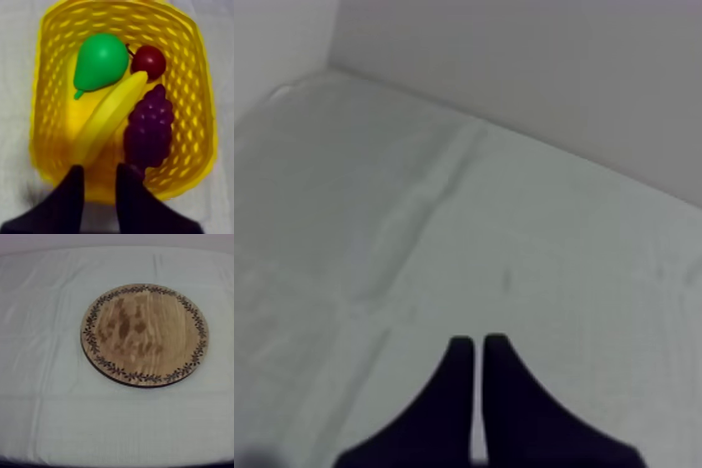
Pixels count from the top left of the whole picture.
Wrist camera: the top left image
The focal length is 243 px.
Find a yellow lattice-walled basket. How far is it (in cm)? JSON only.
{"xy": [205, 94], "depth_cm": 24.2}
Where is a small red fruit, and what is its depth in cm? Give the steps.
Pixel: (149, 60)
Opposite edges: (135, 54), (164, 71)
Size in pixels = sqrt((164 - 135)^2 + (71 - 54)^2) = 34 px
Physical size: about 4.3 cm
Depth = focal length * physical size / size in pixels = 243 * 4.3 / 34 = 30.7 cm
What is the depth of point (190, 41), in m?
0.268
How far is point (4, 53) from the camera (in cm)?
32.5
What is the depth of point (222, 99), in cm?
34.3
